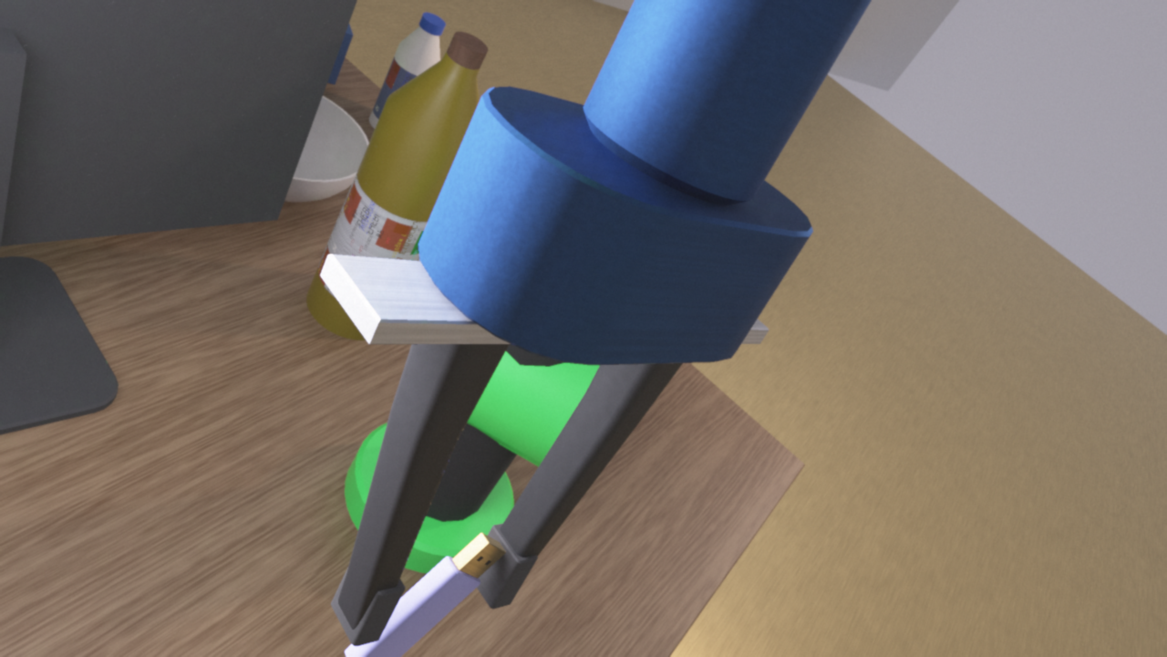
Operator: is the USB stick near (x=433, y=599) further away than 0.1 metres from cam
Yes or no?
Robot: Yes
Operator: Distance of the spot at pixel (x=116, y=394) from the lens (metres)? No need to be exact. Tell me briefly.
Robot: 0.70 metres, roughly.
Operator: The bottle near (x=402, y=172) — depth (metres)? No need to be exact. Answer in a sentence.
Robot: It's 0.76 metres away.
